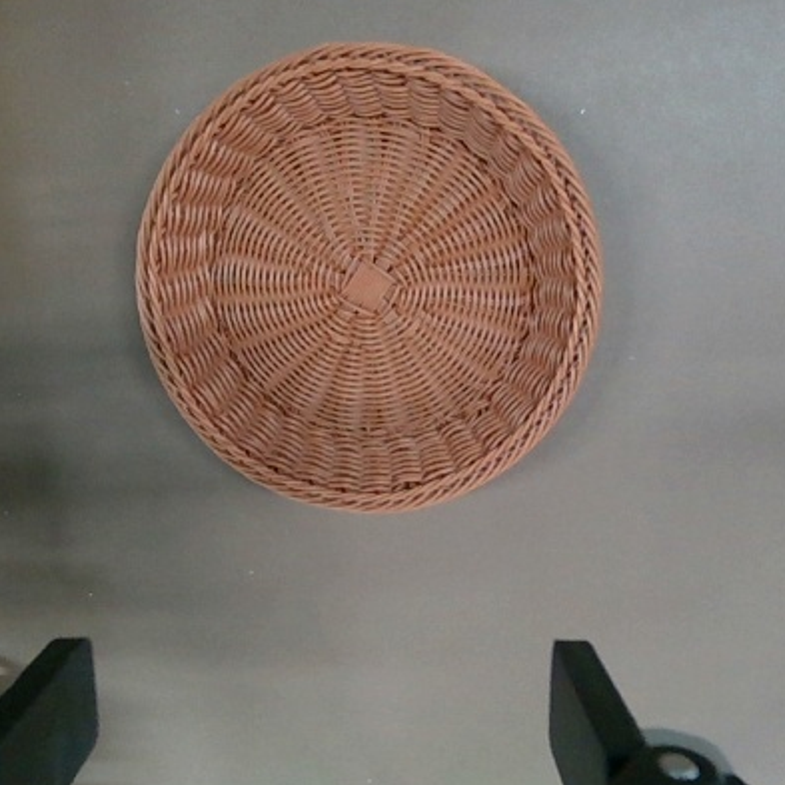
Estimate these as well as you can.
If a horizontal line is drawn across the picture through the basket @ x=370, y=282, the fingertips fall below it.
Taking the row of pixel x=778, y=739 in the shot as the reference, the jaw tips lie above it.
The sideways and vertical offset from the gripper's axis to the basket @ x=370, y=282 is 0.3 centimetres right and 7.3 centimetres up.
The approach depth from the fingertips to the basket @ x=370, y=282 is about 37.9 centimetres.
